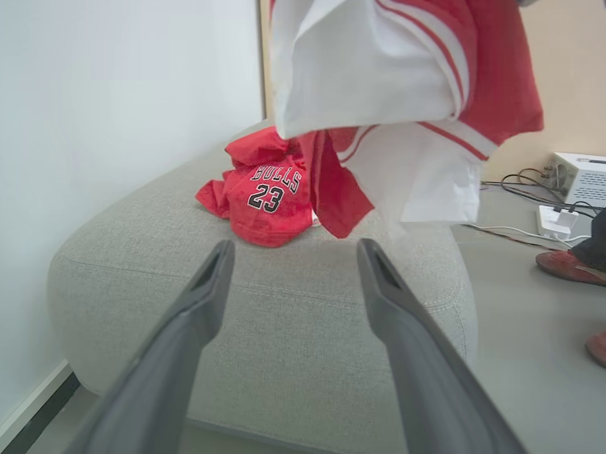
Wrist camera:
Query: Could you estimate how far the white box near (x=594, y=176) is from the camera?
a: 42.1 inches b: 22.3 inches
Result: a
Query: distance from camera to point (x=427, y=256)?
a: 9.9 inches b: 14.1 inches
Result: b
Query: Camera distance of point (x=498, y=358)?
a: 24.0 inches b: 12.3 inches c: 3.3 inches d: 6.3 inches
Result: a
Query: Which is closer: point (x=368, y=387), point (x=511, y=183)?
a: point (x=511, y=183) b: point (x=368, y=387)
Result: b
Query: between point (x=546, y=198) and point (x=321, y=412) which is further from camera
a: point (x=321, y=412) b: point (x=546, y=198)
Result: b
